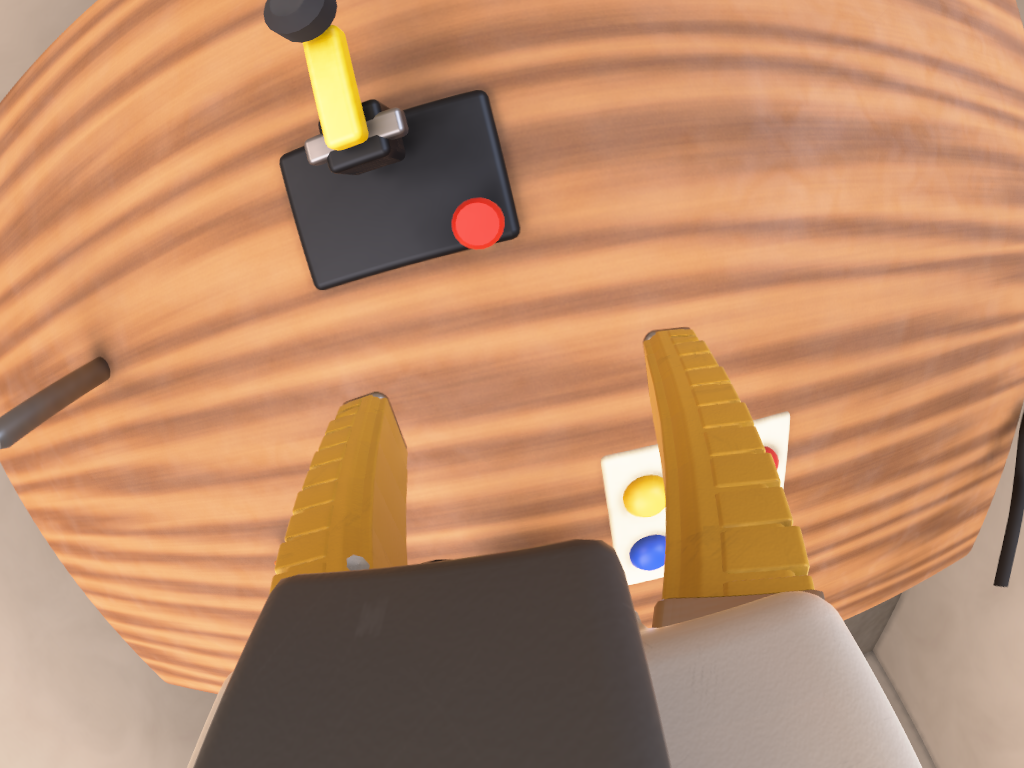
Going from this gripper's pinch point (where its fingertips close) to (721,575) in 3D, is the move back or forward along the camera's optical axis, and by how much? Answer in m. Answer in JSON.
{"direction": "back", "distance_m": 0.108}

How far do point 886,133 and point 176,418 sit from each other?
1.901 ft

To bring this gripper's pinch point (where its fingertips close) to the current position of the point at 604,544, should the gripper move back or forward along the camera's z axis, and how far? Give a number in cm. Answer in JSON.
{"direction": "back", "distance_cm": 13.5}

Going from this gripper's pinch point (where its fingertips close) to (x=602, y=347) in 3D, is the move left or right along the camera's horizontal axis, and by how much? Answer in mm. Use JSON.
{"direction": "right", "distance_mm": 53}

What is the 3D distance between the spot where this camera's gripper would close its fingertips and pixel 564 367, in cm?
12.3

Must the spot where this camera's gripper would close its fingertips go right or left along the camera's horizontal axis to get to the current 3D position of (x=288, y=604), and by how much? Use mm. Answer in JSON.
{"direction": "left", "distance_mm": 21}

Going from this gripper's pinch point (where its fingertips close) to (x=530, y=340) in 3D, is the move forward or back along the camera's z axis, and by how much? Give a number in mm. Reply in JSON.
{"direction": "forward", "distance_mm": 111}

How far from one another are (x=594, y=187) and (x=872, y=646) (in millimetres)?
2903

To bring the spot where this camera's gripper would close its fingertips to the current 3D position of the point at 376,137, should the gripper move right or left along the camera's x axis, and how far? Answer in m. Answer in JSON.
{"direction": "left", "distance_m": 0.064}

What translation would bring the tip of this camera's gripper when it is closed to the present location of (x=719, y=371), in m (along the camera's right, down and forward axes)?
(0.054, -0.009, -0.051)

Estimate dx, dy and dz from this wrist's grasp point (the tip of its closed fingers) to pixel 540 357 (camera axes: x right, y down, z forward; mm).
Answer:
(15, -22, 116)

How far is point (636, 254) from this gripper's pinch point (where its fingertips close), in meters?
0.141

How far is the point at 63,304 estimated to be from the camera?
26.2cm

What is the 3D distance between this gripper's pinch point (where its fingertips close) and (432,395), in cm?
13.7

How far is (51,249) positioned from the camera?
242 mm

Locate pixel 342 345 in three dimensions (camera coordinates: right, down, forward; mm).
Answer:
(-108, -25, 281)

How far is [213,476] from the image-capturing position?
325 mm

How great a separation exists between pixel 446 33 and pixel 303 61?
3.45 inches

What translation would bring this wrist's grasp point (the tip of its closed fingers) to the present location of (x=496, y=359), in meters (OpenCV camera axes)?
(-0.012, -0.020, 0.116)

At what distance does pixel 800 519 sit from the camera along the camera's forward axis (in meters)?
0.344
